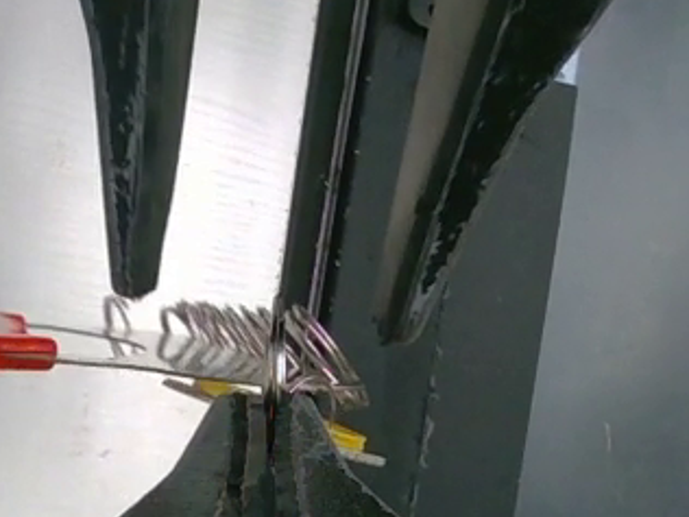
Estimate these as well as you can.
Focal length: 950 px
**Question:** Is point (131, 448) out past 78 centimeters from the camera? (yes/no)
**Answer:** no

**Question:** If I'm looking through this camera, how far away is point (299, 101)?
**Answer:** Point (299, 101) sits about 43.5 centimeters away.

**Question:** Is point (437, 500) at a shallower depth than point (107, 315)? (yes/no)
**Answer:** no

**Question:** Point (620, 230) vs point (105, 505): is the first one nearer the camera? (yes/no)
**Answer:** no

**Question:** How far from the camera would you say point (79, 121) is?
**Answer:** Looks like 38.1 centimeters.

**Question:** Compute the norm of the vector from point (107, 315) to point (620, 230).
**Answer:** That's roughly 29.9 centimeters.

